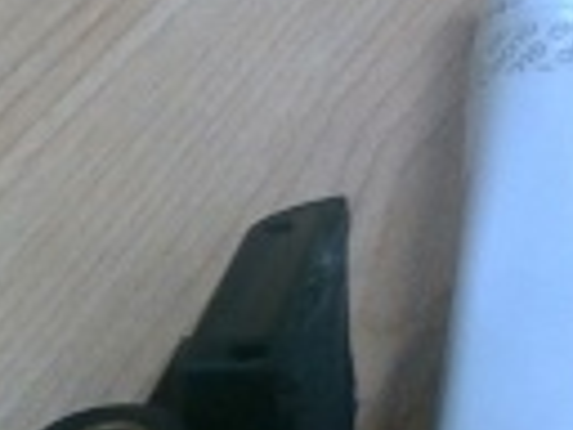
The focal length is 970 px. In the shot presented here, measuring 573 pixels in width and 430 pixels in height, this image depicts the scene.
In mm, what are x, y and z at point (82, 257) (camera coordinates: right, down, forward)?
(-25, 5, 127)

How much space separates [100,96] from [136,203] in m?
0.018

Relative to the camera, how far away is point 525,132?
0.104 meters

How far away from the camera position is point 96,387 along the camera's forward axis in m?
0.119

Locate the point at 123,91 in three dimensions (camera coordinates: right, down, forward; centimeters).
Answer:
(-2.2, -1.7, 13.8)

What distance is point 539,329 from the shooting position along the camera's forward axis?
0.095m

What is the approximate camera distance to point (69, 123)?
0.446 feet

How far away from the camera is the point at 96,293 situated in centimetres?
12.5

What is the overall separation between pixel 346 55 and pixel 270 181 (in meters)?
0.022

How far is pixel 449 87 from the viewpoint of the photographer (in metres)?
0.133

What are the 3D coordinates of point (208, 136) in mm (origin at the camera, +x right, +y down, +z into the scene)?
(-10, -10, 133)

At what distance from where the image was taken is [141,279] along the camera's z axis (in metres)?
0.125

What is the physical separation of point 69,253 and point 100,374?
0.017 meters

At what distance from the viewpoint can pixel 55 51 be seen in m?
0.142

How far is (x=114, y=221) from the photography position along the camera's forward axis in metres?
0.129
